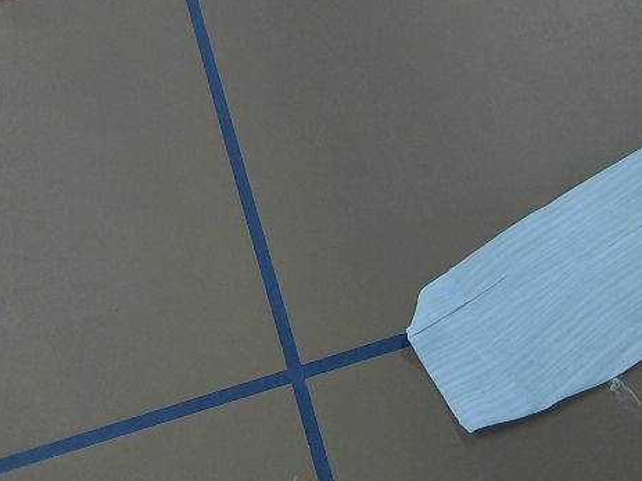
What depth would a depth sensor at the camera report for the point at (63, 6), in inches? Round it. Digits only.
23
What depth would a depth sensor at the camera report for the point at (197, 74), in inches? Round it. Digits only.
21
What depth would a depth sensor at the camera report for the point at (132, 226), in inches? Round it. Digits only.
20
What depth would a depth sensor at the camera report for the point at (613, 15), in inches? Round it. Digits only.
20
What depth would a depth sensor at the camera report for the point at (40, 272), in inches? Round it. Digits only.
20
